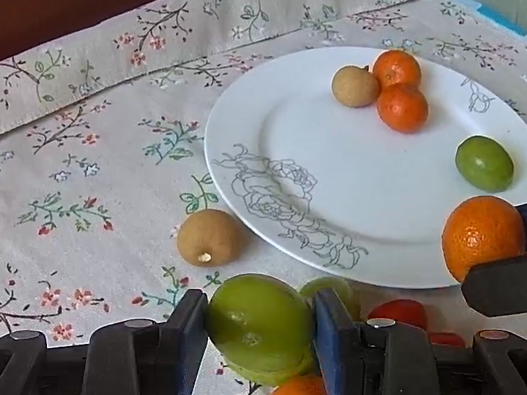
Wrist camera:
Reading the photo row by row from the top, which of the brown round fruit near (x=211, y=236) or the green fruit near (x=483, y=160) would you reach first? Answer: the green fruit
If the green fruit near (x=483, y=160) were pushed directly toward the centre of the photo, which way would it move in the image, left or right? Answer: left
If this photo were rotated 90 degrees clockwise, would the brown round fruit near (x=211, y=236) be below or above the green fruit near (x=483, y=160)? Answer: above
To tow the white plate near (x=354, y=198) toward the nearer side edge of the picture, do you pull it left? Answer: no
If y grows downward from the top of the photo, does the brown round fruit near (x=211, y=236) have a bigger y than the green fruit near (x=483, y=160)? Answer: yes
